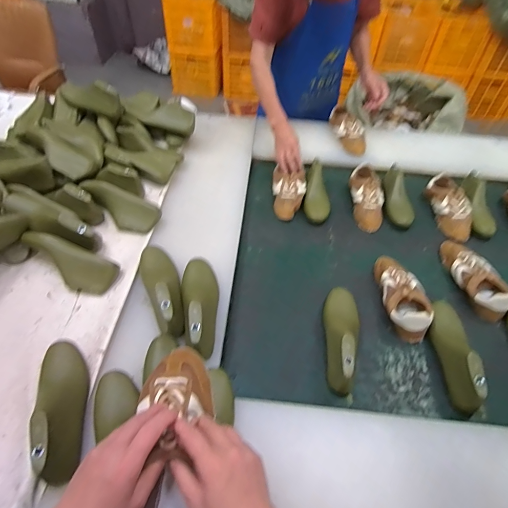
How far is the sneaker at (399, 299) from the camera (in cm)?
85.3
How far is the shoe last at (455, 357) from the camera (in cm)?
74.7
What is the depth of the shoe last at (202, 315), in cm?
73.8
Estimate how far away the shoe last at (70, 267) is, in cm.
81.5
